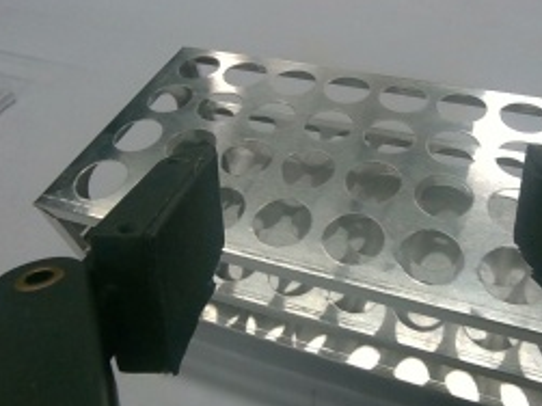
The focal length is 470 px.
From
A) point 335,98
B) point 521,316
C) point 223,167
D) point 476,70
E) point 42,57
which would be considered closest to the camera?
point 521,316

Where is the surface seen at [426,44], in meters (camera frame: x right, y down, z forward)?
(0.114, -0.117, 0.328)

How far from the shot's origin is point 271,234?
0.147 meters

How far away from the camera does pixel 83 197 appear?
172 millimetres

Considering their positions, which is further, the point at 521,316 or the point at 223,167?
the point at 223,167

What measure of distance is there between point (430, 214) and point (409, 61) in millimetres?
209

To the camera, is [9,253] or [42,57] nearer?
[9,253]

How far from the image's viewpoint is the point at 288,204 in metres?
0.152

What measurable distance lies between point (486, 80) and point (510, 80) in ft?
0.051

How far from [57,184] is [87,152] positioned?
1.7 centimetres

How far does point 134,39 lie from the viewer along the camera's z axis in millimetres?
386

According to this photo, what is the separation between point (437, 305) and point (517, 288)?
2.3cm

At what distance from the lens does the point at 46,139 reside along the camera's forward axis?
317mm

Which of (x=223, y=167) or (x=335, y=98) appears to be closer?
(x=223, y=167)

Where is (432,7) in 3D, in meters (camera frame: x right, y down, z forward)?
(0.131, -0.159, 0.359)

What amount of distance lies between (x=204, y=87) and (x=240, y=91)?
1.7 cm

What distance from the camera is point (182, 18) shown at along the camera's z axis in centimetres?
39.9

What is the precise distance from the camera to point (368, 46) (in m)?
0.335

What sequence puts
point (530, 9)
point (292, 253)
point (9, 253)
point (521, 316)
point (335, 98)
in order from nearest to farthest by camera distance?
point (521, 316)
point (292, 253)
point (335, 98)
point (9, 253)
point (530, 9)

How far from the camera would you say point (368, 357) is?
6.84 inches

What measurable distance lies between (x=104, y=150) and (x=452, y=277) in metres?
0.133

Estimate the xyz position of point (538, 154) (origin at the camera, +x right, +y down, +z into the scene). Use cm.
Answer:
(5.4, -1.0, 8.7)

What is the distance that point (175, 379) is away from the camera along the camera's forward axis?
20.0 cm
